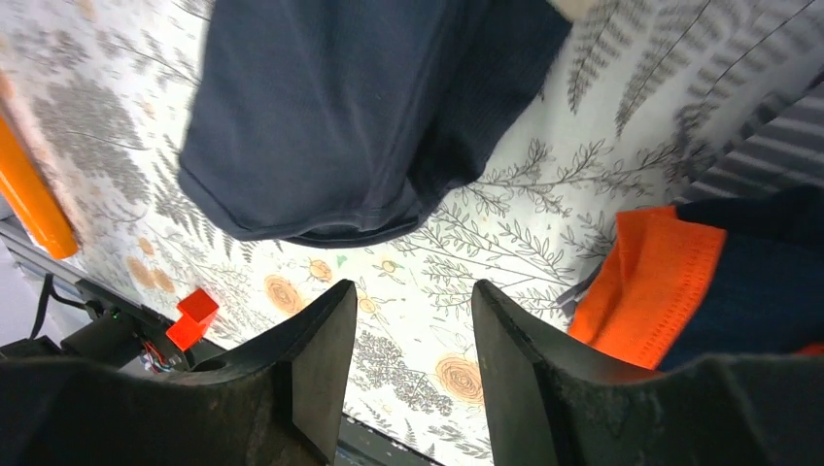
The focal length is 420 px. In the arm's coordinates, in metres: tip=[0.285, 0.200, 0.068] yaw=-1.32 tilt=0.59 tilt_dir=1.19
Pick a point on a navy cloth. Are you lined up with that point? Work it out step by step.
Navy cloth: pixel (361, 97)
Where the gripper would land: (480, 213)
Error right in the picture ≈ -0.049 m
Error up in the picture ≈ 0.053 m
Picture right, in the arm's axes = (cos(yaw), sin(yaw)) = (cos(-1.32), sin(-1.32)) = (0.248, -0.969)
Picture up, in the arm's axes = (-sin(yaw), cos(yaw)) = (0.969, 0.248)
Move = error right × picture right + error up × picture up = -0.049 × (0.248, -0.969) + 0.053 × (0.969, 0.248) = (0.039, 0.061) m
Goal = tip + move = (0.285, 0.200) + (0.039, 0.061) = (0.324, 0.261) m
Distance to move = √(0.039² + 0.061²) = 0.072 m
Lined up (within 0.02 m)? 0.072 ≥ 0.02, so no
